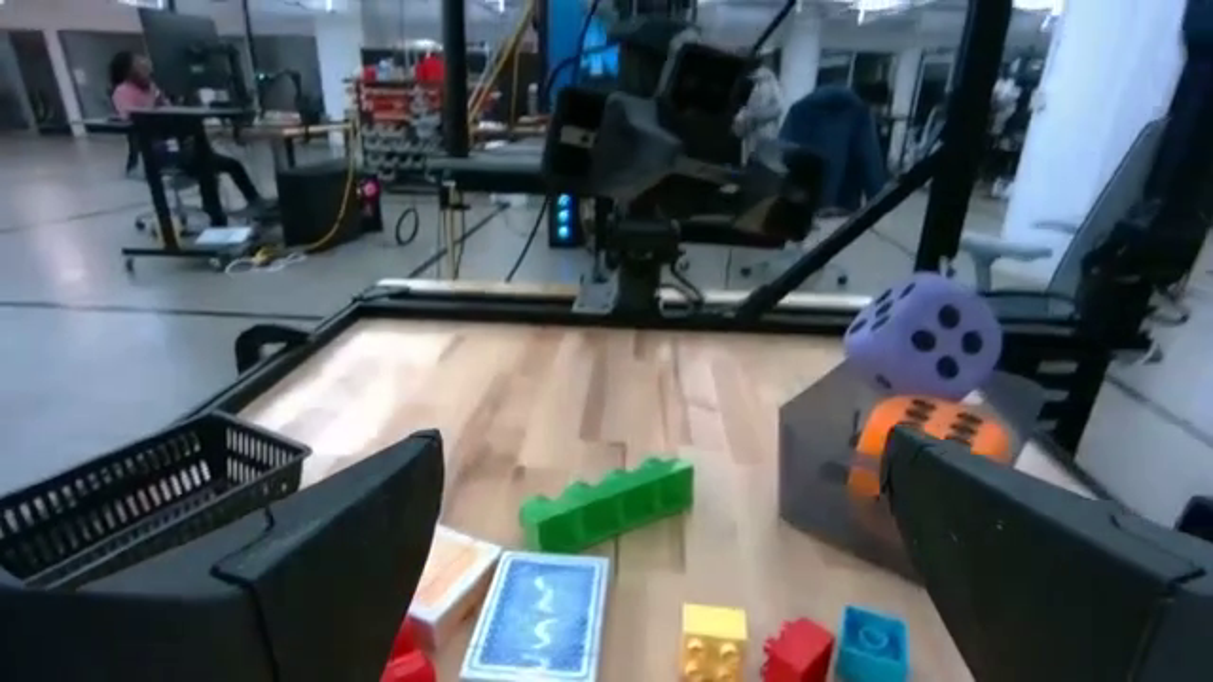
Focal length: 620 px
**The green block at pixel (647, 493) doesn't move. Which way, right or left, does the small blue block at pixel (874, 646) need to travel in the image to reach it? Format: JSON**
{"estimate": "left"}

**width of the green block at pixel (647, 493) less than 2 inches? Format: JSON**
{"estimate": true}

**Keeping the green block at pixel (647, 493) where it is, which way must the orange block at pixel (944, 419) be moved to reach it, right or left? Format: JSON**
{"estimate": "left"}

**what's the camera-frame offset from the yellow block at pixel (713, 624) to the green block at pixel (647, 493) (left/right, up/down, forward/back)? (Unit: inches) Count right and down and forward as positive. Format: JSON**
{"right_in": -1.1, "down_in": -1.5, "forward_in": 4.5}

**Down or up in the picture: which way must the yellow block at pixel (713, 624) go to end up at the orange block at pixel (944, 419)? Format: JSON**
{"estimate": "up"}

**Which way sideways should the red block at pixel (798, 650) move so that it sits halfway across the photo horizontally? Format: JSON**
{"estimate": "left"}

